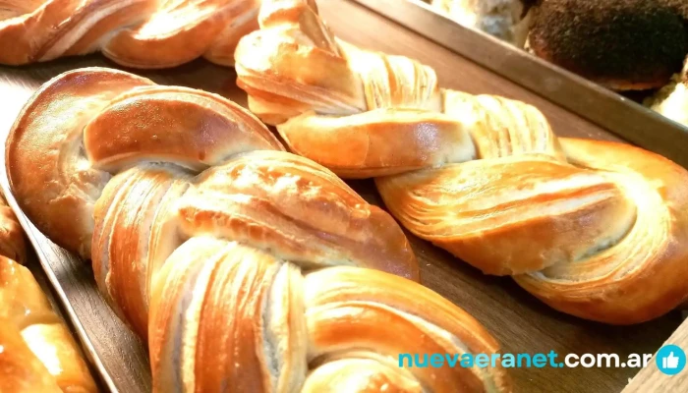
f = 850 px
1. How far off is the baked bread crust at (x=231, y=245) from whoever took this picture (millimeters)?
~265 mm
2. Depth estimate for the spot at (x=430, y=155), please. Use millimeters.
~331 mm
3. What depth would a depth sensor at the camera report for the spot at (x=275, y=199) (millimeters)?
~272 mm
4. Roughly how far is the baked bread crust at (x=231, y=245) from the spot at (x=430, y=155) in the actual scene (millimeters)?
~100 mm
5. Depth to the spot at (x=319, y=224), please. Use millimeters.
~272 mm
